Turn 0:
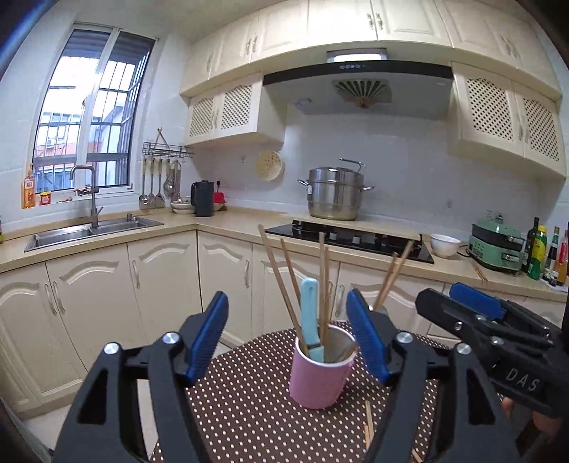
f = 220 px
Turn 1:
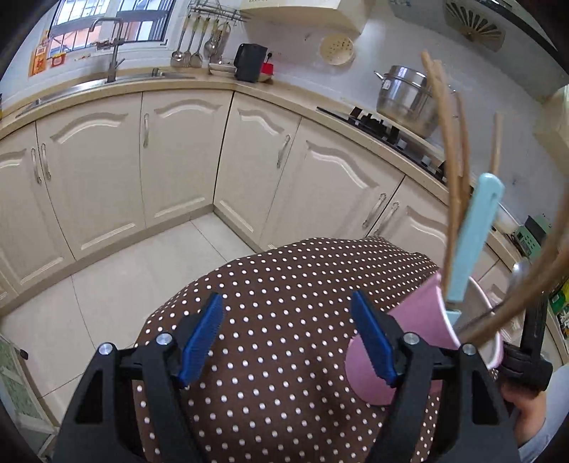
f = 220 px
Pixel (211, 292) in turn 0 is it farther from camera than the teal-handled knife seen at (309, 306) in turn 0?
Yes.
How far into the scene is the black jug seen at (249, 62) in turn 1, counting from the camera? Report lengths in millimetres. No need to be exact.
Approximately 870 mm.
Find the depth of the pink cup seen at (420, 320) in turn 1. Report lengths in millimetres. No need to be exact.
Approximately 106 mm.
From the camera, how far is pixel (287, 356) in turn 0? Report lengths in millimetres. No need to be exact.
Approximately 363 mm.
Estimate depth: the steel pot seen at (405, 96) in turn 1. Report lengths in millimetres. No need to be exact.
Approximately 593 mm.
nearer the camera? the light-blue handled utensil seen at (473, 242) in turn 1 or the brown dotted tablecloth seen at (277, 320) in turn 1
The light-blue handled utensil.
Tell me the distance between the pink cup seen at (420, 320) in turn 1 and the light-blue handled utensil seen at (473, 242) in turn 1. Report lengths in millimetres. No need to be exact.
Approximately 58 mm.
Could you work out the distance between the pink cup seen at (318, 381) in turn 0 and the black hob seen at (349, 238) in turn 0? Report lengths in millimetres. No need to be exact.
Approximately 746 mm.
